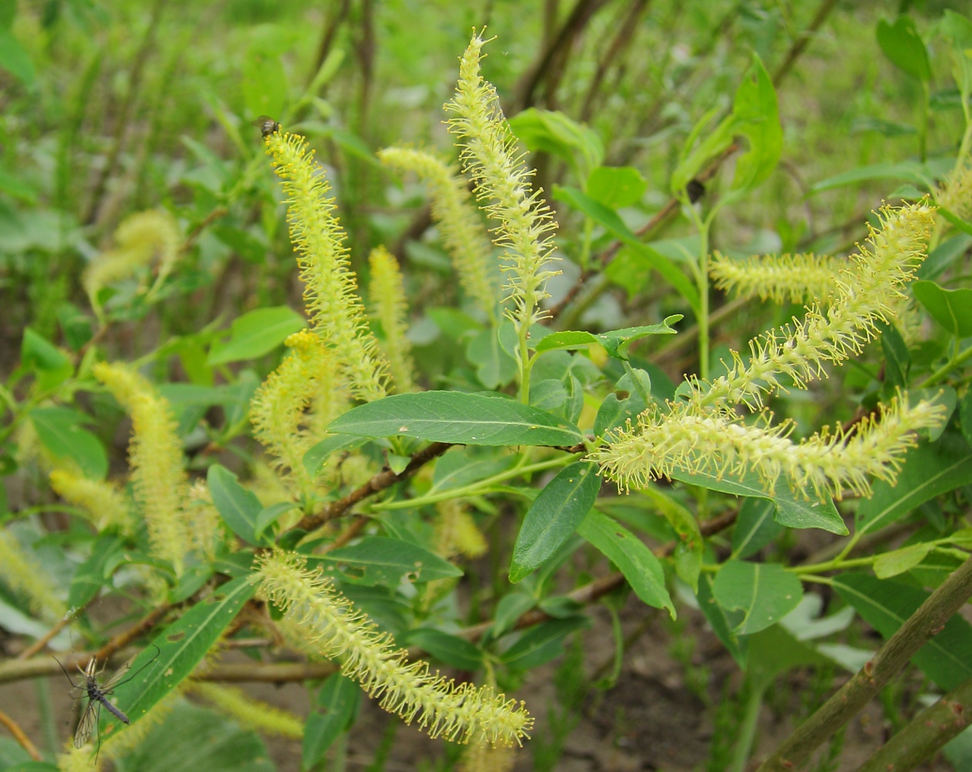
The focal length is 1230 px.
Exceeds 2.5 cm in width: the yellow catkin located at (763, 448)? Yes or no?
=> No
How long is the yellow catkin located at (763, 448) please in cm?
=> Approximately 4.7 cm
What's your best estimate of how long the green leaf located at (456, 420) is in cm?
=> Approximately 3.7 cm
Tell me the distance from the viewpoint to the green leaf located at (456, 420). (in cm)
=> Approximately 18.8 cm
